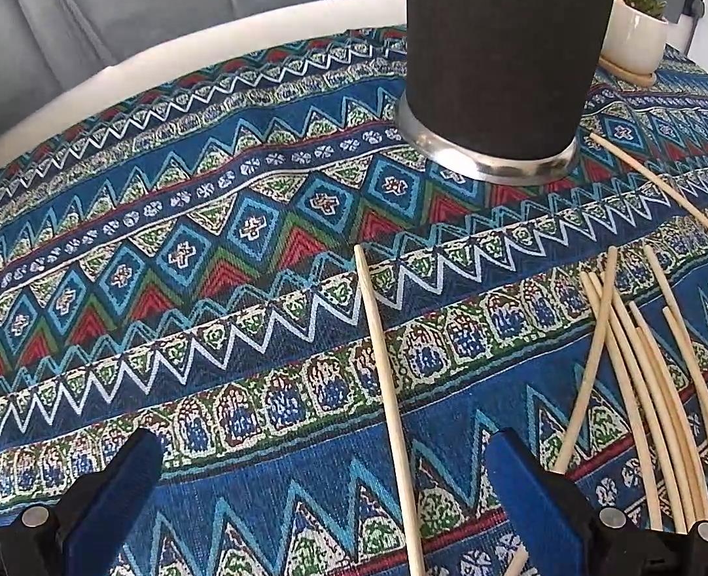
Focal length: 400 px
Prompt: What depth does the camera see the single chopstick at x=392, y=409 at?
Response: 13.5 centimetres

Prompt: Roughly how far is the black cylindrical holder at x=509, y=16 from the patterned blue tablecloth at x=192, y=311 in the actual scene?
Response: 18.8 centimetres

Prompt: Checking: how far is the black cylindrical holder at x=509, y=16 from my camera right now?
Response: 13.1 centimetres

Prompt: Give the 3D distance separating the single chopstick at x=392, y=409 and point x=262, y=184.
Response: 13.0 centimetres

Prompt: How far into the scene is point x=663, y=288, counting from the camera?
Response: 16.0 centimetres

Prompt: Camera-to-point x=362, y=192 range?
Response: 20.0 centimetres

